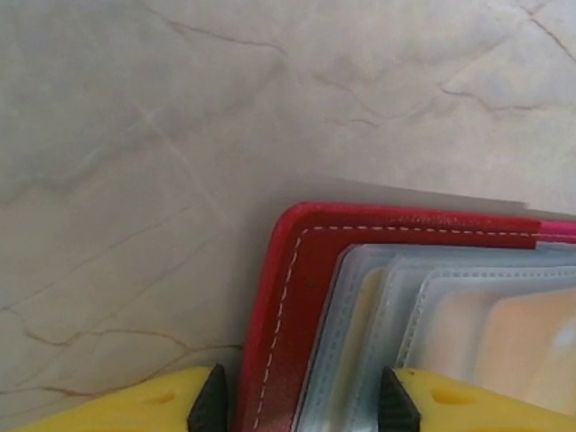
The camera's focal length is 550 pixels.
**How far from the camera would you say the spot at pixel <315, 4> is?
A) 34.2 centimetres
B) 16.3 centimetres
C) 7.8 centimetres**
C) 7.8 centimetres

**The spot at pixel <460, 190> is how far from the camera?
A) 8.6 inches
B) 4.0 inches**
B) 4.0 inches

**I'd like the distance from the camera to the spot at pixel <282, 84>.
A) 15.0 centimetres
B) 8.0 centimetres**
B) 8.0 centimetres

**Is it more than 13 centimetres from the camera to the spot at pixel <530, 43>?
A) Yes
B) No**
B) No

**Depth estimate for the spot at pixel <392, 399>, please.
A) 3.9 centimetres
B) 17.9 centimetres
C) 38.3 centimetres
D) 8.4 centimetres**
D) 8.4 centimetres

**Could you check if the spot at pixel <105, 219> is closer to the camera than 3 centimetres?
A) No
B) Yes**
A) No

